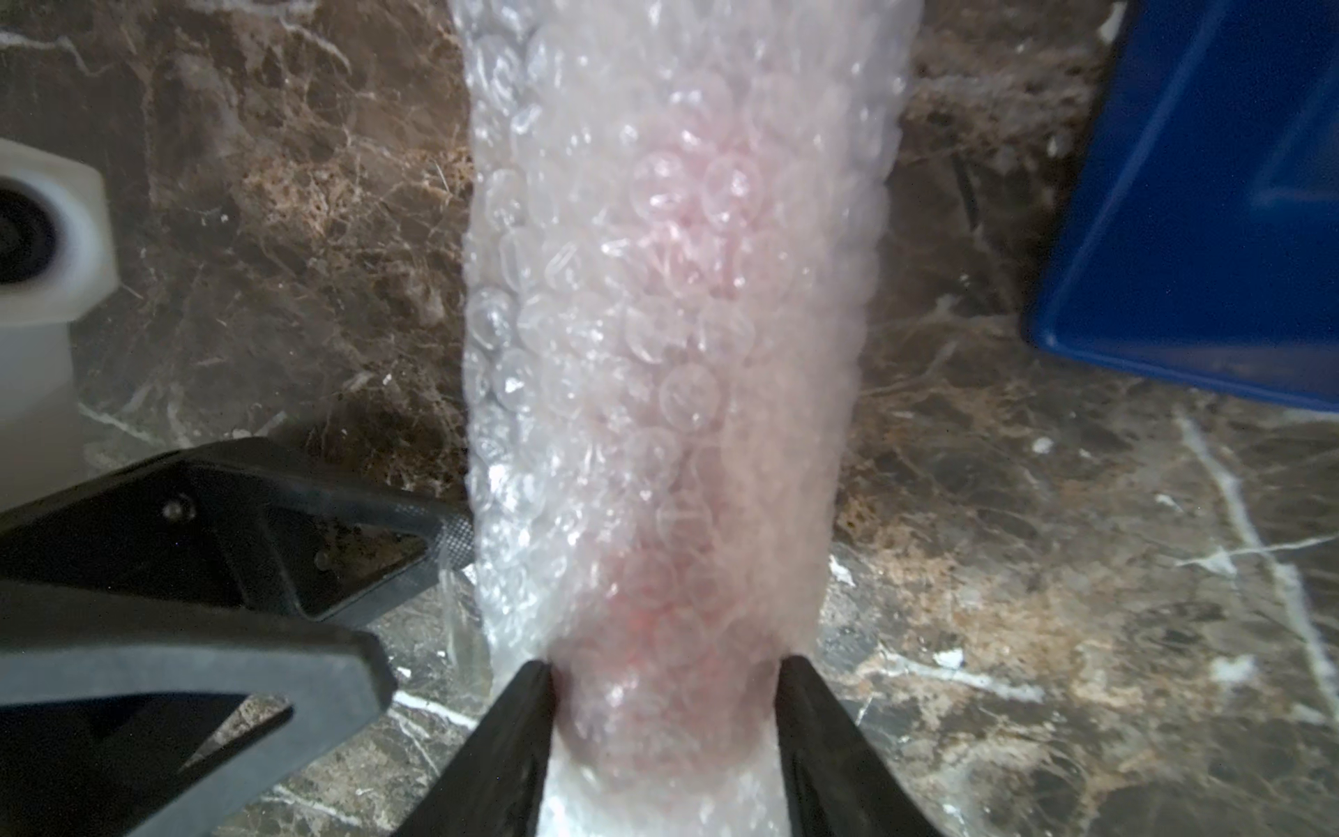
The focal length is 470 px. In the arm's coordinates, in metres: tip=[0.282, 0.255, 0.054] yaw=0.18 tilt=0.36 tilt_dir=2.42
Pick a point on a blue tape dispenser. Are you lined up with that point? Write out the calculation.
Blue tape dispenser: at (1194, 217)
Where the gripper would land: (670, 683)
Offset right in the image ≈ 0.088 m
Offset up in the image ≈ 0.085 m
Image right, in the arm's axes = (cos(yaw), sin(yaw)) = (cos(0.18), sin(0.18)) = (0.984, 0.179)
Image up, in the arm's axes = (-sin(yaw), cos(yaw)) = (-0.179, 0.984)
Move = offset right × image right + offset up × image up = 0.088 × (0.984, 0.179) + 0.085 × (-0.179, 0.984) = (0.071, 0.099) m
Target = tip + move = (0.282, 0.255) + (0.071, 0.099) = (0.353, 0.354) m
Distance to move = √(0.071² + 0.099²) = 0.122 m
Lined up (within 0.02 m)? 0.122 ≥ 0.02, so no
